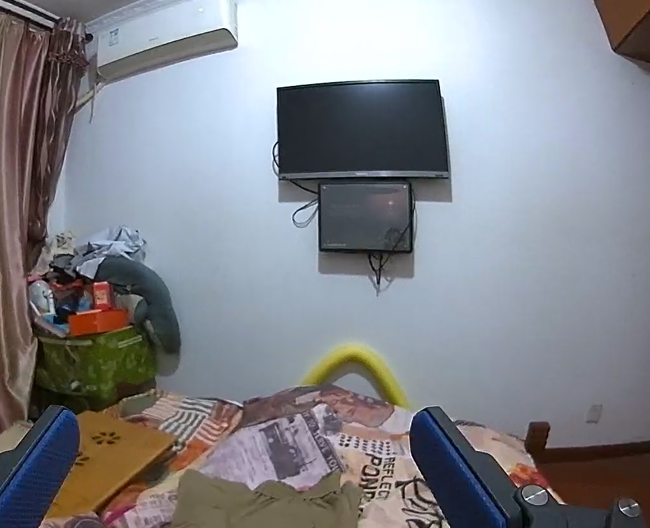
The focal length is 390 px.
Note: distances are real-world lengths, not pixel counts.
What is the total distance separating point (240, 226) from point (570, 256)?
1.554 meters

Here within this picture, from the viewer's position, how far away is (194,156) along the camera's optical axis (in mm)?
1832

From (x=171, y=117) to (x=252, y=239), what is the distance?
0.807 meters

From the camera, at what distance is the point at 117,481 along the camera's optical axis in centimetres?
65.9

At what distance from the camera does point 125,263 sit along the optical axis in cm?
170.1

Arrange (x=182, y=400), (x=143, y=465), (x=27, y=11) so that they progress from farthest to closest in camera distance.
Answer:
1. (x=27, y=11)
2. (x=182, y=400)
3. (x=143, y=465)

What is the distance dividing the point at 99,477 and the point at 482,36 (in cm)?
221.5

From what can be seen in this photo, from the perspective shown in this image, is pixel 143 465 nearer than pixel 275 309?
Yes

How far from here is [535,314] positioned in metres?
1.587

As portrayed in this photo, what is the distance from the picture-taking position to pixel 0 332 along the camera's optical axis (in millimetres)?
1306

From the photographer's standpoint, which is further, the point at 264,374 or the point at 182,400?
the point at 264,374

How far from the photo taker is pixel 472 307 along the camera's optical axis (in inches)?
64.43

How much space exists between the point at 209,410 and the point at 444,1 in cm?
209.0

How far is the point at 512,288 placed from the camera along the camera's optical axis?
1602 mm

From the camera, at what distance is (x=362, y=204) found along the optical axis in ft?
5.338

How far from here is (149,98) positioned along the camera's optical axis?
1875mm

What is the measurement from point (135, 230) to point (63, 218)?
1.902ft

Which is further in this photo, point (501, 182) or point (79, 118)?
point (79, 118)

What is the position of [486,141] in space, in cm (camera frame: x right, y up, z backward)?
(73.7, 54.9, -159.8)

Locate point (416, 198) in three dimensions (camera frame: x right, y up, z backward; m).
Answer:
(0.403, 0.284, -1.662)

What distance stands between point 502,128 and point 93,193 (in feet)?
7.103

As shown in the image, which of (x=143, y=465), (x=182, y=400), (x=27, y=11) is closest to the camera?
(x=143, y=465)

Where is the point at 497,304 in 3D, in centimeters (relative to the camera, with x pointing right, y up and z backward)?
(77.2, -16.0, -161.7)
